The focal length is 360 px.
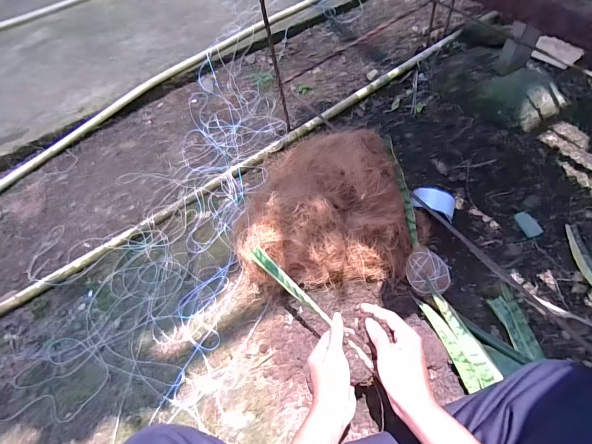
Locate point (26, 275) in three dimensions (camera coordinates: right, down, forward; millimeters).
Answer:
(-553, 111, 776)

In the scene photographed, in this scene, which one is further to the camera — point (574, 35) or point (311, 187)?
point (311, 187)

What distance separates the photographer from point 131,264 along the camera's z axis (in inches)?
29.30

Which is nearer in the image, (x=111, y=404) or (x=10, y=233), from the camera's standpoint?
(x=111, y=404)

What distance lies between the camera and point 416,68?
965 mm

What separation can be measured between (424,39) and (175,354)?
1.06m

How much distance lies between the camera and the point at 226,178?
82.2 cm

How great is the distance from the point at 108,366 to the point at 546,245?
83.2 centimetres

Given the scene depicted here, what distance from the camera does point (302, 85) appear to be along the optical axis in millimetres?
1017

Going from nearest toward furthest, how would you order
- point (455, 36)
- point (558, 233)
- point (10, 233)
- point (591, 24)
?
1. point (591, 24)
2. point (558, 233)
3. point (10, 233)
4. point (455, 36)

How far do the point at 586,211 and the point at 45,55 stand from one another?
1510mm

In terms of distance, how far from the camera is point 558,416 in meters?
0.37

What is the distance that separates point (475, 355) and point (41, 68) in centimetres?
135.7

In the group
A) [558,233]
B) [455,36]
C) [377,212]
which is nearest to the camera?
[377,212]

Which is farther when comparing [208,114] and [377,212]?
[208,114]

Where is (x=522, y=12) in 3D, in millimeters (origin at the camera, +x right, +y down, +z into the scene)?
(187, -173, 281)

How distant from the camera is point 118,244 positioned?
0.76 m

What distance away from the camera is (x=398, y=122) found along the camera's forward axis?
0.88 metres

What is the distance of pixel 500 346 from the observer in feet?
1.84

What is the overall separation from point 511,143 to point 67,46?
1.31 metres

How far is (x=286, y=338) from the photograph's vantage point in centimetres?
63.4

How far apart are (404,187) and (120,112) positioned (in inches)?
31.83

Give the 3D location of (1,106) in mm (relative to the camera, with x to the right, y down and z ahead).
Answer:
(-804, -316, 1037)
